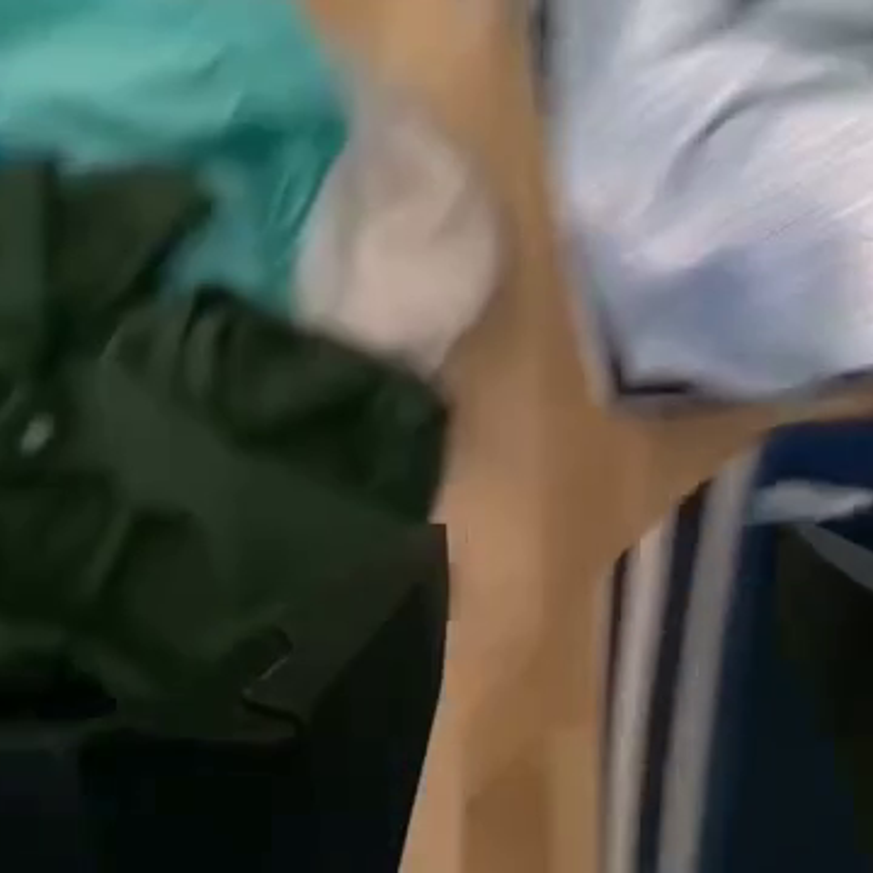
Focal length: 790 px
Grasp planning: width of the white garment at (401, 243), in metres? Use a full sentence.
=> The width across the white garment at (401, 243) works out to 0.102 meters.
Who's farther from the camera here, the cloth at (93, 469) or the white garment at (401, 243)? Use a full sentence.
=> Of the cloth at (93, 469) and the white garment at (401, 243), the one with the larger depth is the white garment.
